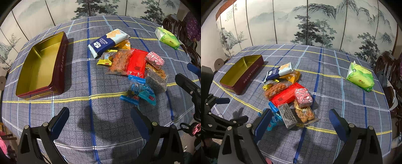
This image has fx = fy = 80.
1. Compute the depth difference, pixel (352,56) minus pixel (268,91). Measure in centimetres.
roughly 25.1 cm
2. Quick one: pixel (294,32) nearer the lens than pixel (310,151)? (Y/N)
N
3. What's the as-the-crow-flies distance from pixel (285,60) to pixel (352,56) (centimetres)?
roughly 51.7 cm
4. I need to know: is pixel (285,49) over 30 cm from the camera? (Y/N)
Y
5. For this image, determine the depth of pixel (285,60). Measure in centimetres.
roughly 38.5 cm
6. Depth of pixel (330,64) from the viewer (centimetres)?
roughly 37.3 cm
